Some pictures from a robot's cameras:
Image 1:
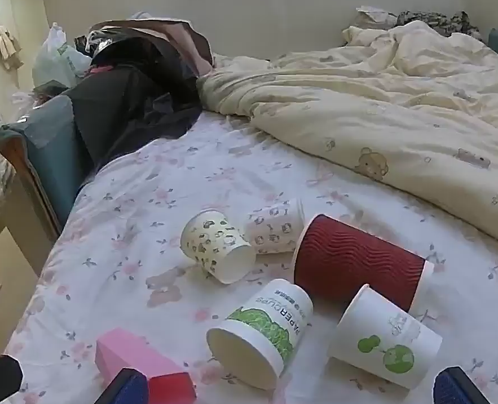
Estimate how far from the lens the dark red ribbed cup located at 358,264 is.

0.306 m

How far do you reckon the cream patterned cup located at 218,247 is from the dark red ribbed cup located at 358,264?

0.151 m

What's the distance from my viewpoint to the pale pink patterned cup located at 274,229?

0.399 m

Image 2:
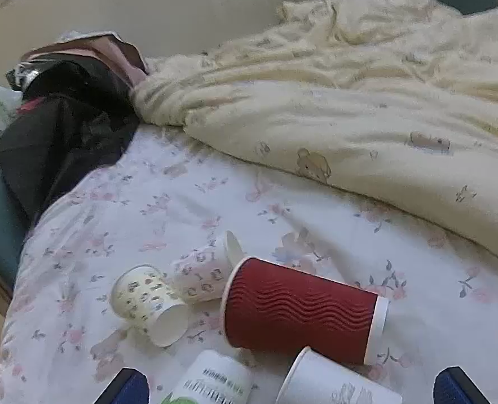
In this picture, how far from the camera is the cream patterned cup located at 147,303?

0.322 m

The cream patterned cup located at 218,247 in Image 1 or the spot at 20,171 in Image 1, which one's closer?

The cream patterned cup located at 218,247 in Image 1

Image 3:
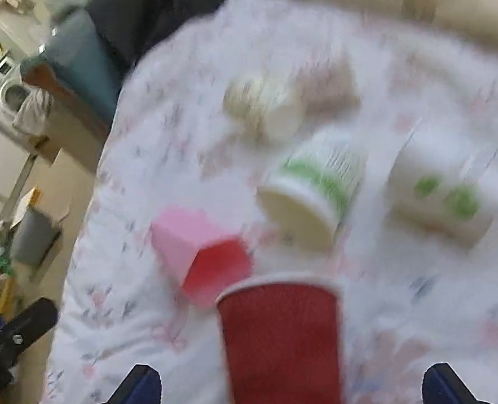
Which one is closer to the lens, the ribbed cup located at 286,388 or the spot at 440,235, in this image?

The ribbed cup located at 286,388

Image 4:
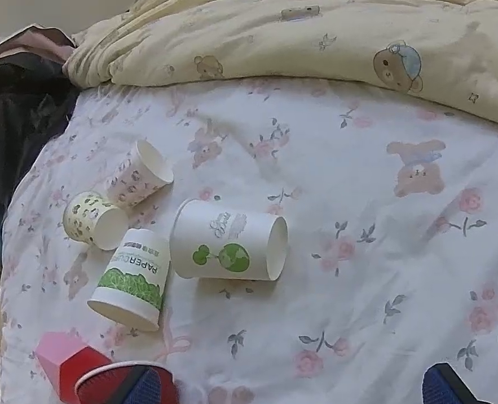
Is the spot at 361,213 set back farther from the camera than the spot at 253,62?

No

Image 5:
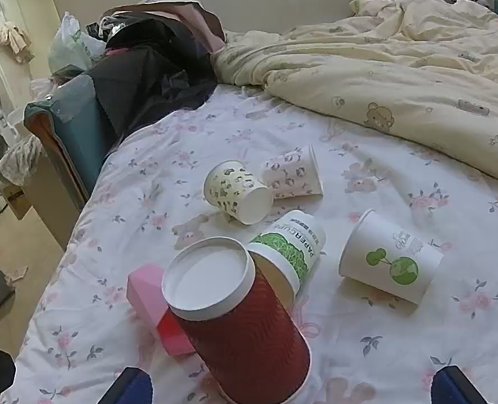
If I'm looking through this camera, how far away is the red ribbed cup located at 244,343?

0.201 m

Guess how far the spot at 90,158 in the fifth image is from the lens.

0.666 m

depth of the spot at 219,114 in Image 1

0.980 m

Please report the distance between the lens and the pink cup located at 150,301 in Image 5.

0.294 m

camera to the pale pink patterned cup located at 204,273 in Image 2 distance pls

0.343 m

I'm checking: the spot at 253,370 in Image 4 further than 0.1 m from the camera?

Yes

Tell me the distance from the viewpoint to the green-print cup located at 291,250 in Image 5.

0.305 m

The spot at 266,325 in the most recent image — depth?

0.207 m

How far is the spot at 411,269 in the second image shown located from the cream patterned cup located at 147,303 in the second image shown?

0.263 m

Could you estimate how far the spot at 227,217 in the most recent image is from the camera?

0.464 m

